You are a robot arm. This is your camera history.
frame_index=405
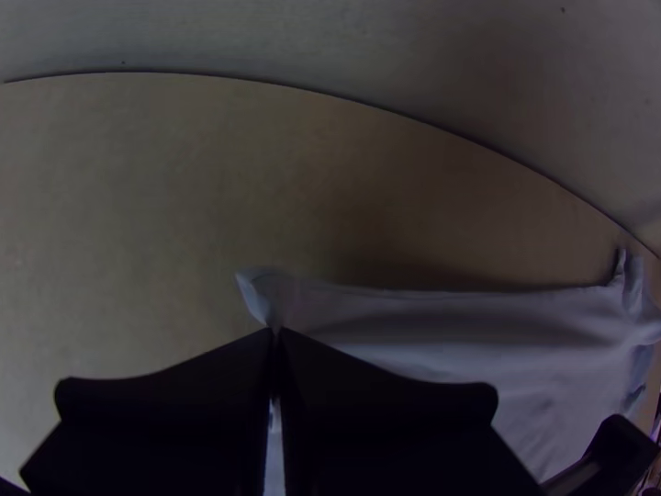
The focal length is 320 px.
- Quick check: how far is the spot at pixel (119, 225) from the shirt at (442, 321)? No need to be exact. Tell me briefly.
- Somewhere around 203 millimetres.
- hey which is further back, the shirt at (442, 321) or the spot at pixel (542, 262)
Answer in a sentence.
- The spot at pixel (542, 262) is farther.
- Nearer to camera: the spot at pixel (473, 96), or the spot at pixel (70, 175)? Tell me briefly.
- Going with the spot at pixel (70, 175).
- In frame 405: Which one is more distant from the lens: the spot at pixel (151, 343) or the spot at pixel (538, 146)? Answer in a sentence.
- My answer is the spot at pixel (538, 146).
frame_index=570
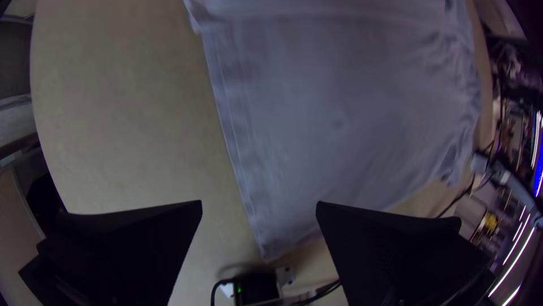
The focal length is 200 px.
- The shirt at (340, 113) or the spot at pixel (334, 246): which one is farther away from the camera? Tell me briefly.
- The shirt at (340, 113), I'd say.
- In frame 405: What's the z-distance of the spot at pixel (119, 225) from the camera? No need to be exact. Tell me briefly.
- 151 millimetres.
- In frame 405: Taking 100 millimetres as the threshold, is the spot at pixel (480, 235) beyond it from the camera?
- yes
